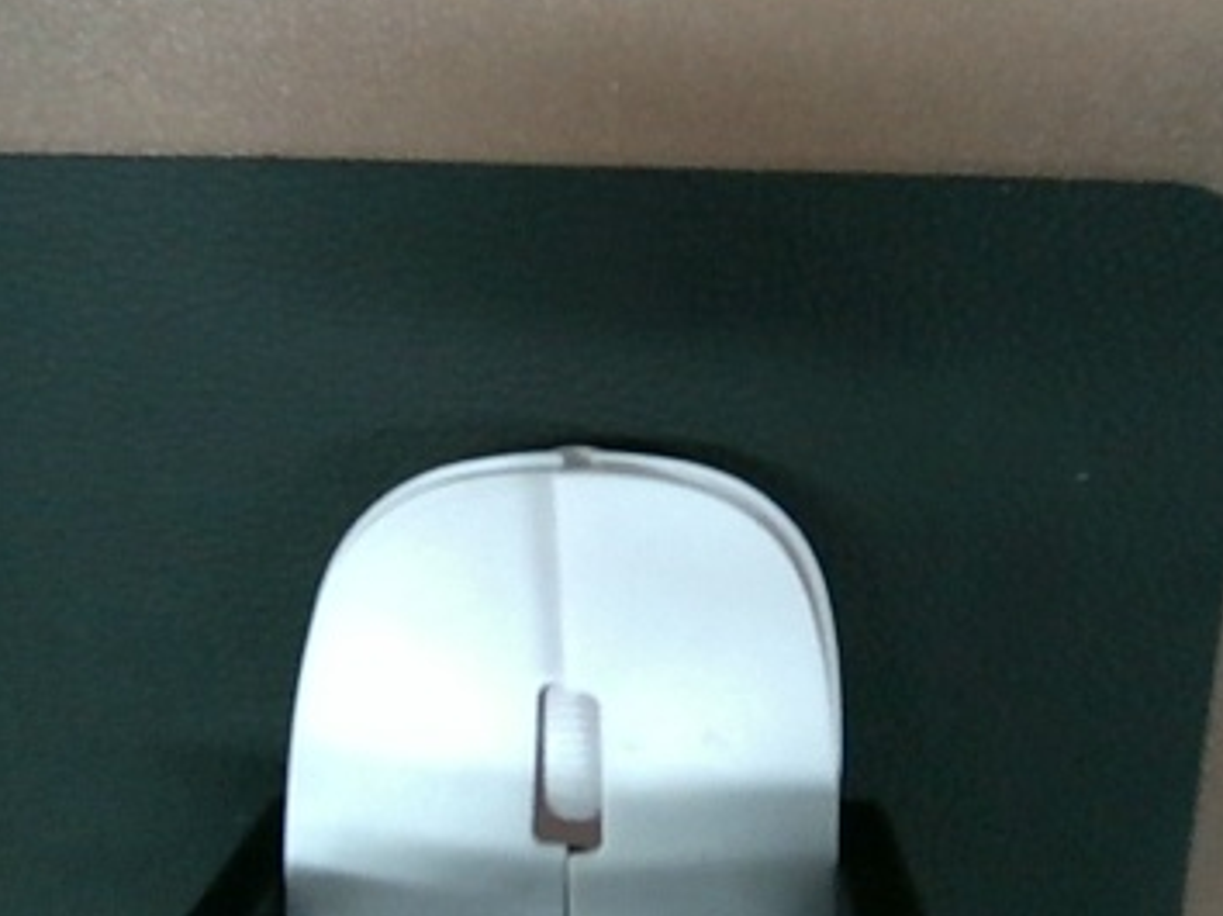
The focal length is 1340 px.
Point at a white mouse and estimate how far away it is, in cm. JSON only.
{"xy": [564, 762], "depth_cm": 13.1}
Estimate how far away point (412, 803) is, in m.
0.13
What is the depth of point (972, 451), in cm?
14.9
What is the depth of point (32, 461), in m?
0.15
